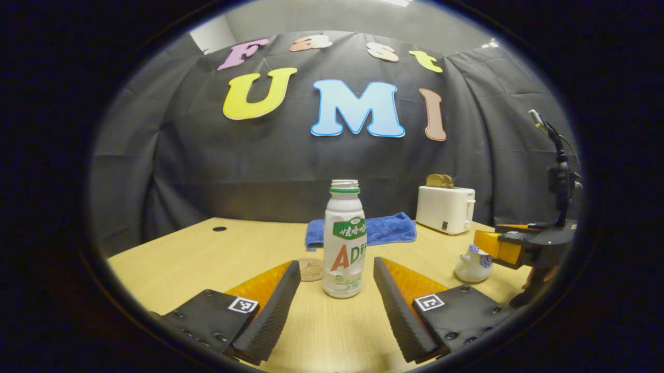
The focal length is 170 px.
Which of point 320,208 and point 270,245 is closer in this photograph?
point 270,245

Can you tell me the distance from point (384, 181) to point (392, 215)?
155mm

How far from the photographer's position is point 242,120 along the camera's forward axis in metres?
0.545

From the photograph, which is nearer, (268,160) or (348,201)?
(348,201)

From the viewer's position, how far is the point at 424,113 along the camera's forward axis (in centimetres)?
59.7

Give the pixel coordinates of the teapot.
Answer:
(472,264)

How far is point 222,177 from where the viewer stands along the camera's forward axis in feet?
1.841

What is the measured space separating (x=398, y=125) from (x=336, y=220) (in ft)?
1.902

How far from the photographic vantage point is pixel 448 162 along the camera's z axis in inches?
24.64

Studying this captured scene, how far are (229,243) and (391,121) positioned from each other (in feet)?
2.472

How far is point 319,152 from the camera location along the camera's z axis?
1.892 ft

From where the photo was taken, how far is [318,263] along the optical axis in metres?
0.312

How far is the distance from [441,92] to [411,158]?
1.788 feet

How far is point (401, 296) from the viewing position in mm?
76

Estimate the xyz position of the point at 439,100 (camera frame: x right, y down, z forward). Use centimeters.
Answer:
(56.9, -52.8, 60.0)

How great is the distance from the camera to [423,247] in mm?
370

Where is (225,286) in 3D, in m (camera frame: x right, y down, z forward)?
(-0.190, 0.200, 0.195)

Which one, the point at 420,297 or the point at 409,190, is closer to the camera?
the point at 420,297

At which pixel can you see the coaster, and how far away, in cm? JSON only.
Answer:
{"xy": [310, 269], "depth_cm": 28.9}

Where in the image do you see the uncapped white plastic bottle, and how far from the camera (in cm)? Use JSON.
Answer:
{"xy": [344, 240], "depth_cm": 18.7}
